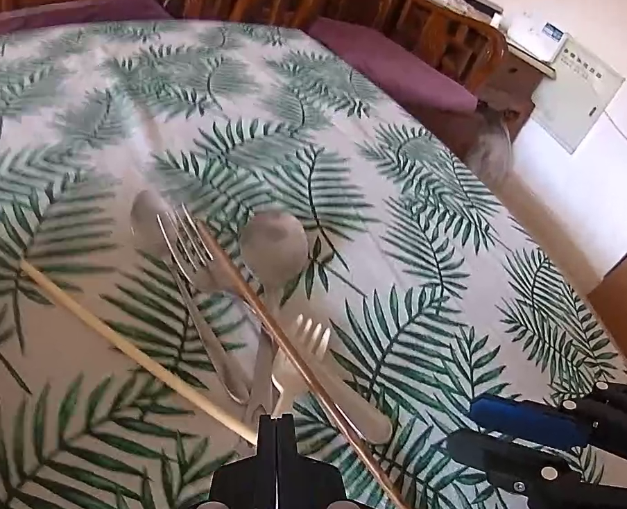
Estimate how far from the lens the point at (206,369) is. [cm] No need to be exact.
~20 cm

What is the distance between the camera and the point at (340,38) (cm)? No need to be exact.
~106 cm

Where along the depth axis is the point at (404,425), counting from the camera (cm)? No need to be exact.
~22 cm

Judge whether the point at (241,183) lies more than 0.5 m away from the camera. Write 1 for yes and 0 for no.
0

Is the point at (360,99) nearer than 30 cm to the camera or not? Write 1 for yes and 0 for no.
0

